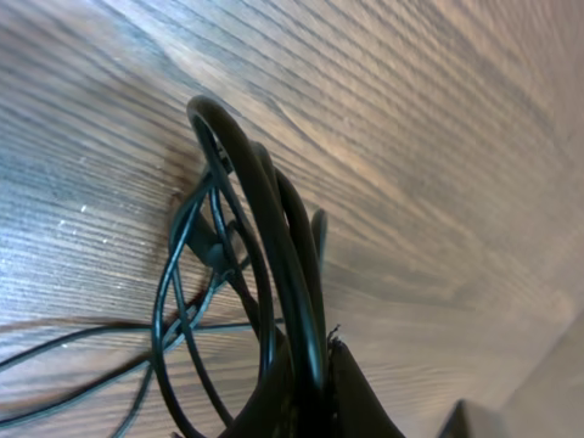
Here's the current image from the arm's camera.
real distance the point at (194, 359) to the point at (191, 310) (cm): 4
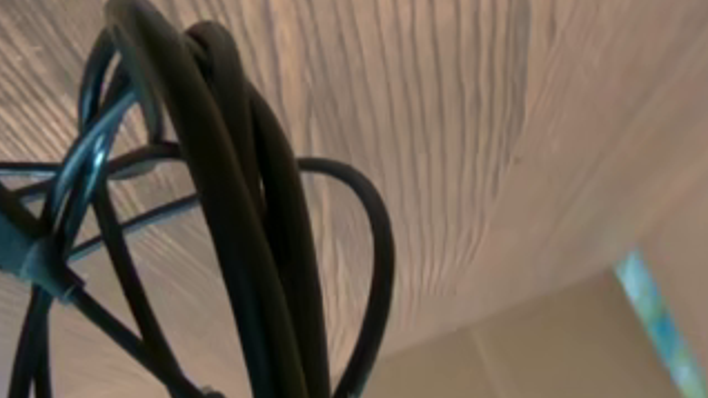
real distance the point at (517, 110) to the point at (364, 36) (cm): 15
